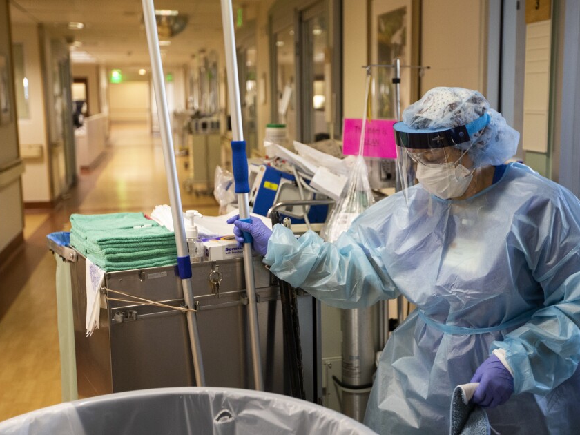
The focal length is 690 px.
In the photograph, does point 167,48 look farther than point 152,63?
Yes

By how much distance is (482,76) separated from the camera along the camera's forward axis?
2790 millimetres

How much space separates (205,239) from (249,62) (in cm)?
808

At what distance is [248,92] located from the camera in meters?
9.80

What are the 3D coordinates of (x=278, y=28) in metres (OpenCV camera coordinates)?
(-0.11, -1.89, 6.94)

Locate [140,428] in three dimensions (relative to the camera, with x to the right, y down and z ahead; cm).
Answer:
(-32, 46, 152)

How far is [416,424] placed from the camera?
1694 mm

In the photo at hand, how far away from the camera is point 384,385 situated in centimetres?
180

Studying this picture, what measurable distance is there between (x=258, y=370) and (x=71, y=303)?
592mm

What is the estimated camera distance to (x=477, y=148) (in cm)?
163

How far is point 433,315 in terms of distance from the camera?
1.73 meters

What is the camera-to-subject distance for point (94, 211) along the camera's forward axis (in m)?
8.59

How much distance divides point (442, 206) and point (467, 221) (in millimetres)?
88

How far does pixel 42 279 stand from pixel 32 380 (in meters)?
2.21

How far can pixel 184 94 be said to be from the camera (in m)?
27.4

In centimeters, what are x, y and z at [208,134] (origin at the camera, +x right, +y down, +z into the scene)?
(-121, -123, 1032)

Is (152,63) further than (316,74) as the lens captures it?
No

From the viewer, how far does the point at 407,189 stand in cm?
184

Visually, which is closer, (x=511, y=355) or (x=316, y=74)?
(x=511, y=355)

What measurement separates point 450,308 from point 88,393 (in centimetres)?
104

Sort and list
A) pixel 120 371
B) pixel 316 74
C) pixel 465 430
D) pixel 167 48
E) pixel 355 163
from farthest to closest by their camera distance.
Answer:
pixel 167 48 > pixel 316 74 > pixel 355 163 > pixel 120 371 > pixel 465 430

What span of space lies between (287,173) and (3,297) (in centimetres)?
336

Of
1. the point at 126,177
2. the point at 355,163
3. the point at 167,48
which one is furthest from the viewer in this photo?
the point at 167,48
